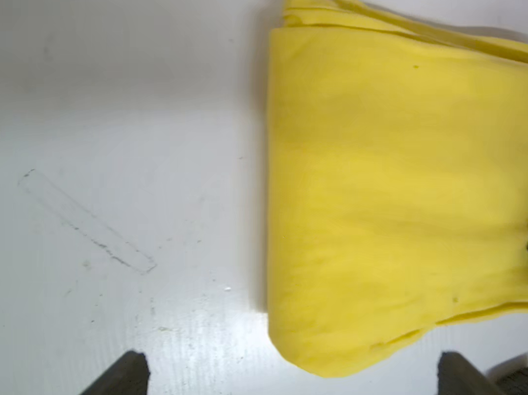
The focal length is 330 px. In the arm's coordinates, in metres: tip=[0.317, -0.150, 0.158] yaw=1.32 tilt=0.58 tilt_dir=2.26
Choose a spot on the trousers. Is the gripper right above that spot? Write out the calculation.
Trousers: at (411, 195)
Spot straight below the gripper: (215, 258)
Gap right in the image ~ 0.140 m
Gap up in the image ~ 0.041 m
Image right, in the arm's axes = (cos(yaw), sin(yaw)) = (cos(1.32), sin(1.32)) = (0.248, 0.969)
Image up, in the arm's axes = (-sin(yaw), cos(yaw)) = (-0.969, 0.248)
Move = gap right * image right + gap up * image up = 0.140 * (0.248, 0.969) + 0.041 * (-0.969, 0.248) = (-0.005, 0.146) m
Goal = tip + move = (0.317, -0.150) + (-0.005, 0.146) = (0.312, -0.004) m
Length of the move = sqrt((-0.005)**2 + 0.146**2) = 0.146 m
Lined up (within 0.02 m)? 0.146 >= 0.02, so no
